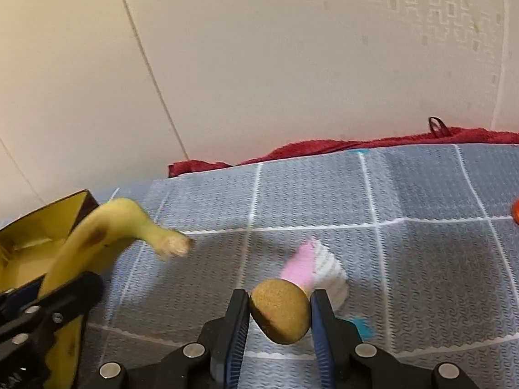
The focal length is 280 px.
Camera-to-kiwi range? approximately 10.9 centimeters
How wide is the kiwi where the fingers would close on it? approximately 2.4 centimeters
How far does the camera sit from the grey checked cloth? approximately 20.2 centimeters
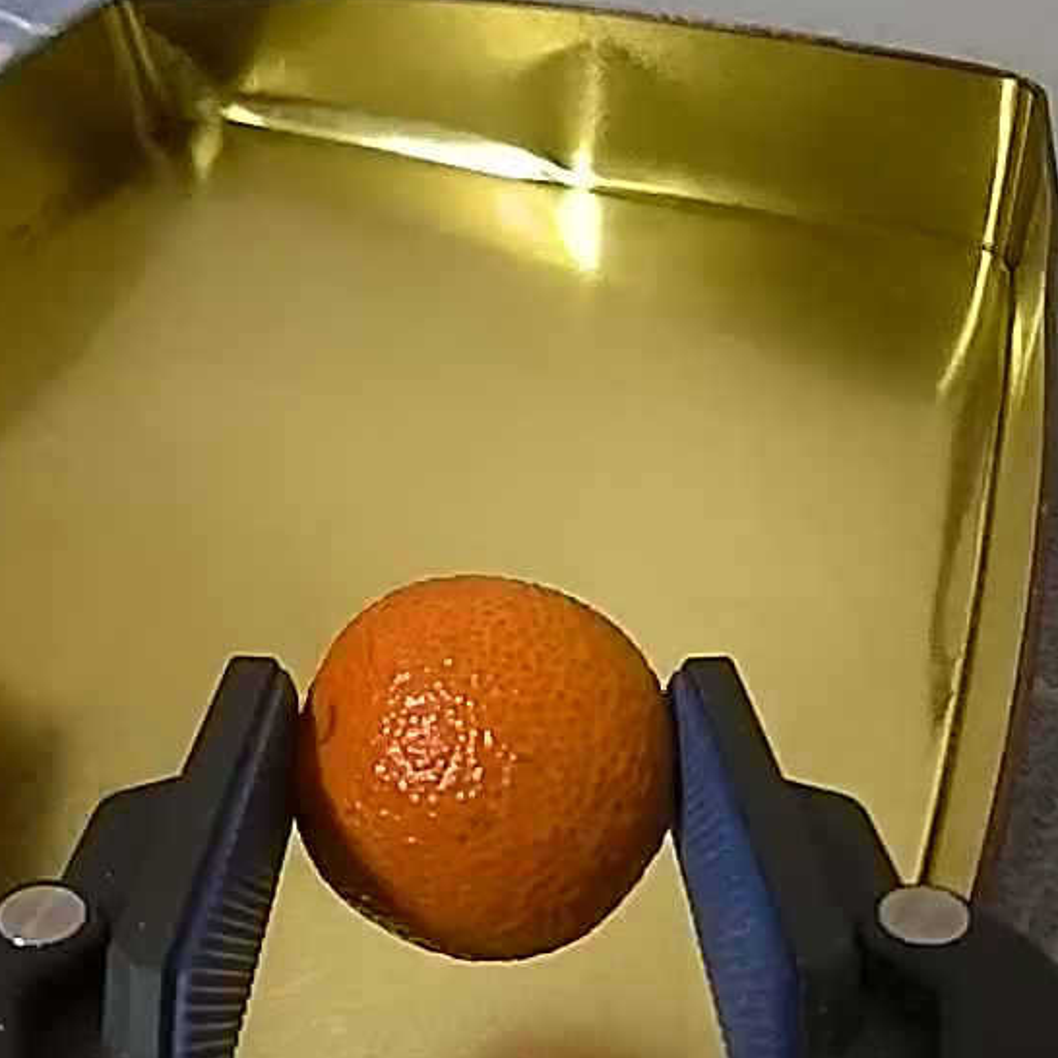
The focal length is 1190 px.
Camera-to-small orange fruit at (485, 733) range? approximately 10.3 centimeters
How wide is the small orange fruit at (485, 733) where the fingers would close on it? approximately 3.6 centimeters
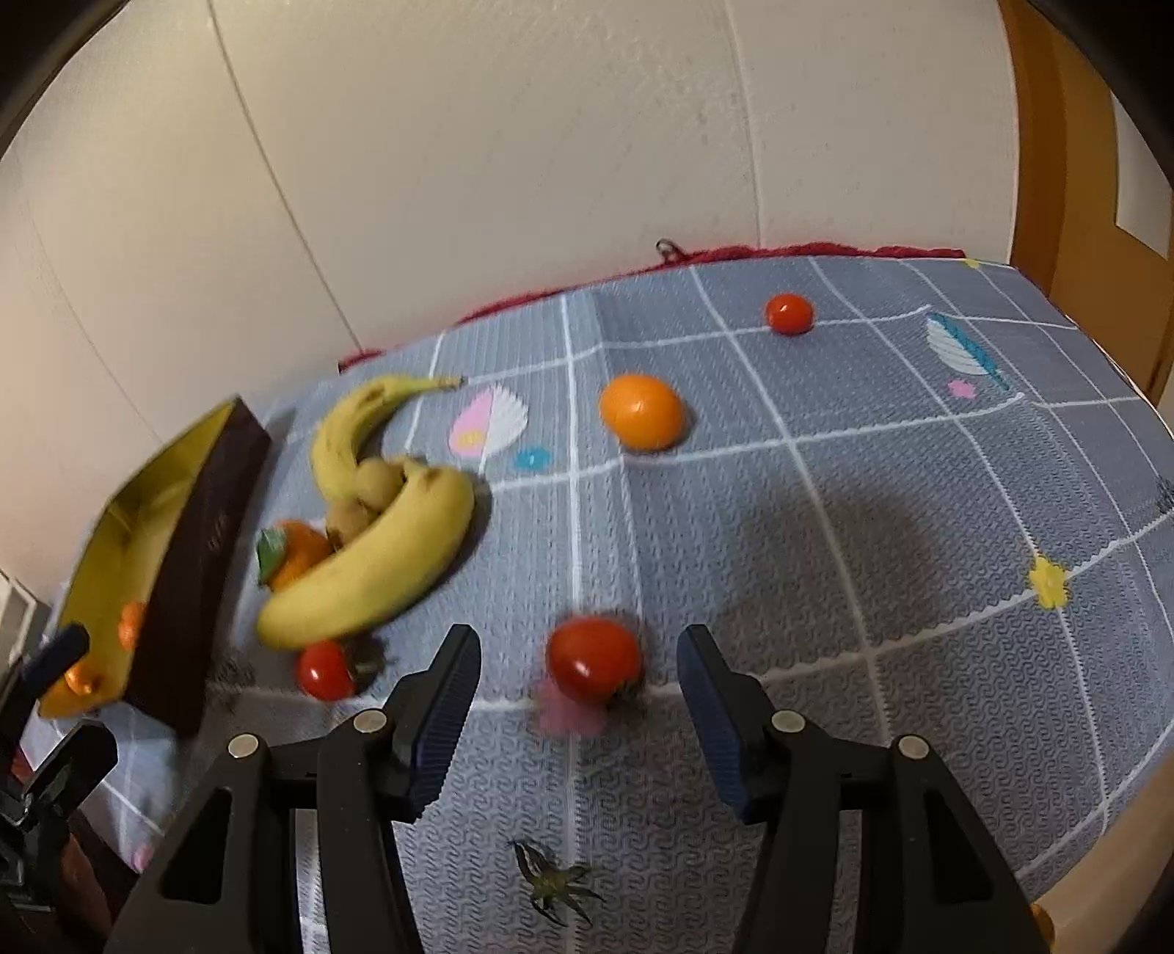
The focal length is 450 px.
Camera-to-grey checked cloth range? approximately 16.5 centimeters
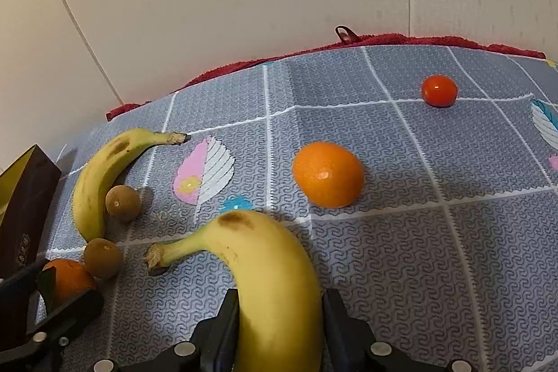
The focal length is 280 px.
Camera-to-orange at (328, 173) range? approximately 13.4 centimeters
